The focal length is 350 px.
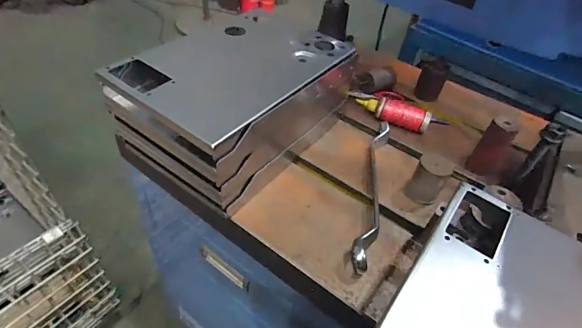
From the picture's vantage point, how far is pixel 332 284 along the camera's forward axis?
419mm

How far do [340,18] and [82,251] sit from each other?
813 millimetres

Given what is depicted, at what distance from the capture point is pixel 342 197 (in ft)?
1.677

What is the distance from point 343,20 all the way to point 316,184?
0.458m

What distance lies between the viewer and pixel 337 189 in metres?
0.520

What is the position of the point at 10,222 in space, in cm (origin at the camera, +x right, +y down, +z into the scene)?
(-85.8, 17.9, 107.8)

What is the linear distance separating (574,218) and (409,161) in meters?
0.259

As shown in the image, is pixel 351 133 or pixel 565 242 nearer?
pixel 565 242

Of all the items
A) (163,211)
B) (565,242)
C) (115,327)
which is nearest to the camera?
(565,242)

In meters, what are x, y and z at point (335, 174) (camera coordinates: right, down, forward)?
(0.071, 0.016, 0.557)

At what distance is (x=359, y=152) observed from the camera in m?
0.589

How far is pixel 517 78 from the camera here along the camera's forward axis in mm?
1142

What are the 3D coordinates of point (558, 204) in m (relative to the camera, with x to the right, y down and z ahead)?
(0.329, 0.049, 0.434)

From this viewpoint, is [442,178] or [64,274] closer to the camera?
[442,178]

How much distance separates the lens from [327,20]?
2.636ft

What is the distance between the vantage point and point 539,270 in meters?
0.315

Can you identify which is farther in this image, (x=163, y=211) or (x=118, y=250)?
(x=118, y=250)

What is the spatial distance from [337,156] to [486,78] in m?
0.928

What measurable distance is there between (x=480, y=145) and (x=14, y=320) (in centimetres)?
101.3

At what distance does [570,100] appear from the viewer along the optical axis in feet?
3.357

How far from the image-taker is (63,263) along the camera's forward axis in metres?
0.814

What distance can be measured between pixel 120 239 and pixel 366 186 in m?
1.091

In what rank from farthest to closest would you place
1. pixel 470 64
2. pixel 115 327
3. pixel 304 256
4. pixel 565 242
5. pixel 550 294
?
pixel 470 64 → pixel 115 327 → pixel 304 256 → pixel 565 242 → pixel 550 294
